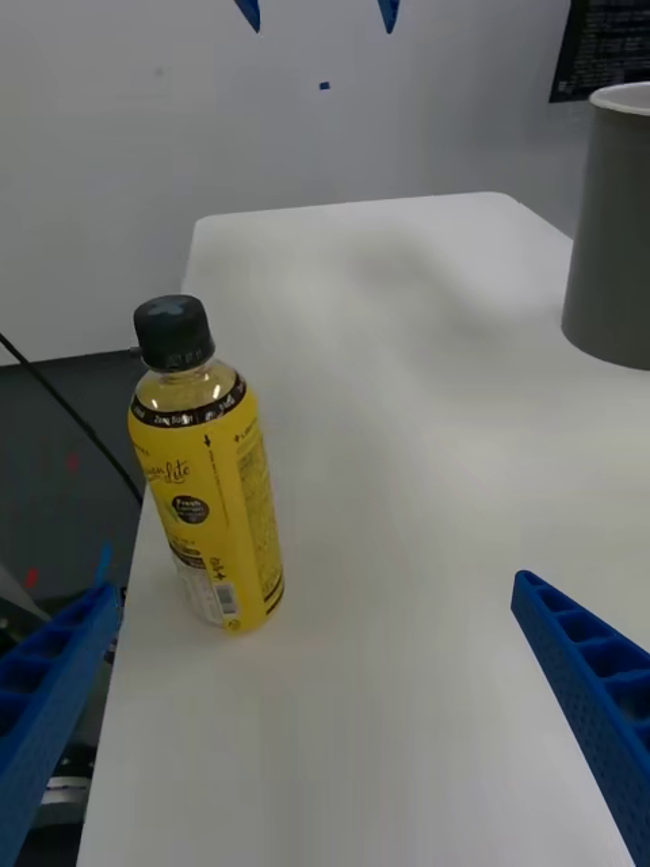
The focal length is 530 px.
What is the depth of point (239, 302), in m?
0.697
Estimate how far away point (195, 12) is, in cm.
141.8
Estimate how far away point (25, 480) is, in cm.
152.6
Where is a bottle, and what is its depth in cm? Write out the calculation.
Pixel: (205, 468)
Edge pixels: (143, 475), (264, 453)
Span in pixels = √((264 - 143)² + (475 - 453)²) = 123 px
True span ≈ 5.9 cm
Depth = focal length × true span / span in pixels = 530 × 5.9 / 123 = 25.4 cm
